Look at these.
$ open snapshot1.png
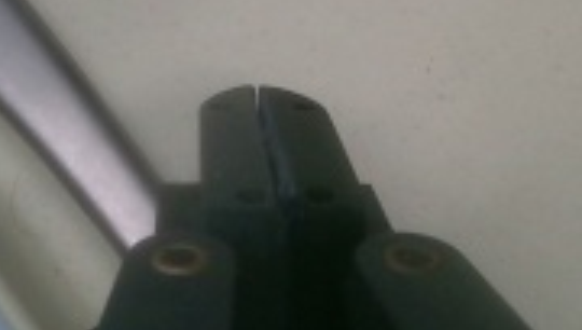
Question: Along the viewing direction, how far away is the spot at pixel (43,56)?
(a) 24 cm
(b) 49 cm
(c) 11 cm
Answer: c

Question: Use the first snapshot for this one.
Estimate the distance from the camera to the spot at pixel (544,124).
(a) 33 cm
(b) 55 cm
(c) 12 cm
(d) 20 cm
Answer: c

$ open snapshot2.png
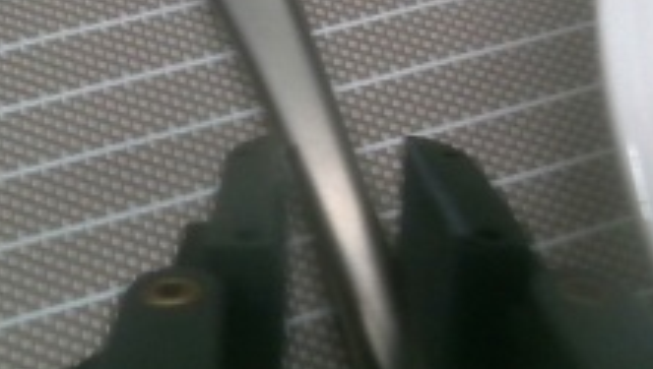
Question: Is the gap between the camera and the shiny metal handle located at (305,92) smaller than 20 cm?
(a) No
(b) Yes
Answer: b

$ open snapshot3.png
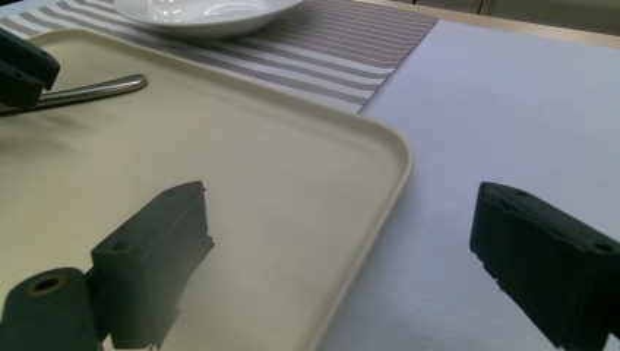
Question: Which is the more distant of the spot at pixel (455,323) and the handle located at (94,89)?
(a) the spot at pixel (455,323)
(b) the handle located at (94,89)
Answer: b

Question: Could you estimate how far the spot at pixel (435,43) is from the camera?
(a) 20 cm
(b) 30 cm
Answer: b

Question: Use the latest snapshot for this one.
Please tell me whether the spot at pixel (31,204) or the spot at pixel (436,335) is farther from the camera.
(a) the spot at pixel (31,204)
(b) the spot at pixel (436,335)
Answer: a

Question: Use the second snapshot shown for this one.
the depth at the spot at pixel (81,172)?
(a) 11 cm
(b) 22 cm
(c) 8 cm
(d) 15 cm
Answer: a

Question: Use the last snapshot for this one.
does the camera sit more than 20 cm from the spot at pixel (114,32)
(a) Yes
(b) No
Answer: a

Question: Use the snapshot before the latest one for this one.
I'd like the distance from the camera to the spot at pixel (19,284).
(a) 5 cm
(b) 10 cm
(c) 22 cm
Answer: b

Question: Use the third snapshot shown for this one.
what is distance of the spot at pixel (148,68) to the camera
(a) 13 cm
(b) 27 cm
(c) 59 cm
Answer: b

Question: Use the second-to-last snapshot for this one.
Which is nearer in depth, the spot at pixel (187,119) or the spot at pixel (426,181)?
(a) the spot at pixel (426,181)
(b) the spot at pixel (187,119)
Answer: a

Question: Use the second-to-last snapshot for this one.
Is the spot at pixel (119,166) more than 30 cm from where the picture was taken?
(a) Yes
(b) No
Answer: b

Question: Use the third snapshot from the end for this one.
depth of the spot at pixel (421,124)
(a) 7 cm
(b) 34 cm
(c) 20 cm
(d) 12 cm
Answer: d

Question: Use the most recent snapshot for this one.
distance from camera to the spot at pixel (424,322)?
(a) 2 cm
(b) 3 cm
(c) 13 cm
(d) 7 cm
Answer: c

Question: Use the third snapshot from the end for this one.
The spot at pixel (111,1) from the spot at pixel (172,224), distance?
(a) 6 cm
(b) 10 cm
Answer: a

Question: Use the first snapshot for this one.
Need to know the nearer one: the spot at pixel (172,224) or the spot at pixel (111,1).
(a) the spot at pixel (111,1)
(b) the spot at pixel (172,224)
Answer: b

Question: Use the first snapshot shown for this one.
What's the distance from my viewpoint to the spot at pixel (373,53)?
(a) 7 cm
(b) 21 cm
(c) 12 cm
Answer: c

